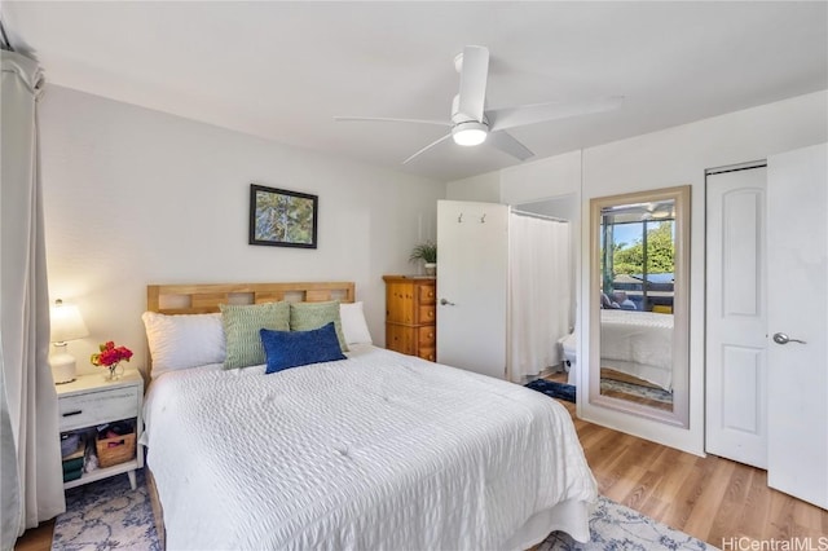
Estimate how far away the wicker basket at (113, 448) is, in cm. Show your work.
Endpoints: (95, 450), (135, 450)
True span ≈ 23.4 cm
Apparent span = 135 − 95 = 40 px
Focal length ≈ 360 px
Distance from the camera = focal length × true span / apparent span = 360 × 23.4 / 40 = 210.6 cm
